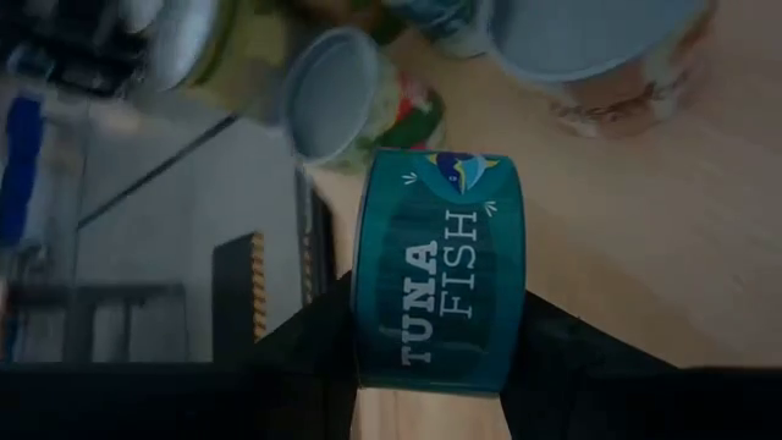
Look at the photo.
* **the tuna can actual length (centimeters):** 5.4
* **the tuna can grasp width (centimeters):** 3.3
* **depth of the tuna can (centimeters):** 7.6
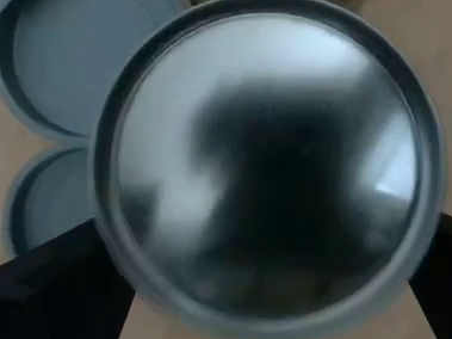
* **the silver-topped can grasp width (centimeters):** 6.9
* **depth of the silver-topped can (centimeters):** 7.6
